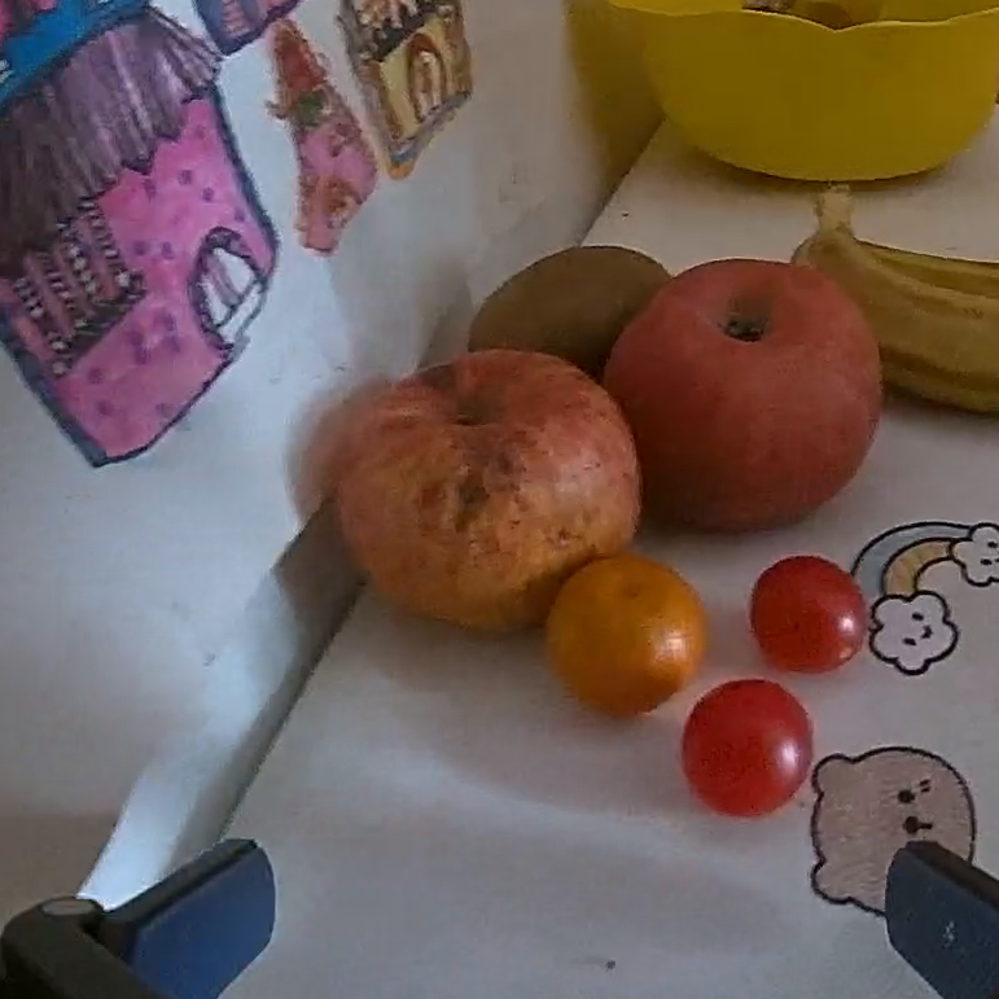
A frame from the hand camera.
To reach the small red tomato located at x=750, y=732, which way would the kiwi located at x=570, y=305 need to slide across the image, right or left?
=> right
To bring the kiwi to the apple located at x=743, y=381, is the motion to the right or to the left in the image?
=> right
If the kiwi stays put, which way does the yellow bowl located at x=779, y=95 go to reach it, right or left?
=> left
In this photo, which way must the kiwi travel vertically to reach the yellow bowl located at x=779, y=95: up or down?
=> up
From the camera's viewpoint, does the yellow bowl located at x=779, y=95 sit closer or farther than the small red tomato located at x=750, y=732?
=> farther
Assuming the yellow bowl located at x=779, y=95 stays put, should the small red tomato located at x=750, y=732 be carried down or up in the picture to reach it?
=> up
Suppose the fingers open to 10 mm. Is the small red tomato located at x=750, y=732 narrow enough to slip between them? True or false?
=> false
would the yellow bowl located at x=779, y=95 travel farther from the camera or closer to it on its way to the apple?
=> closer
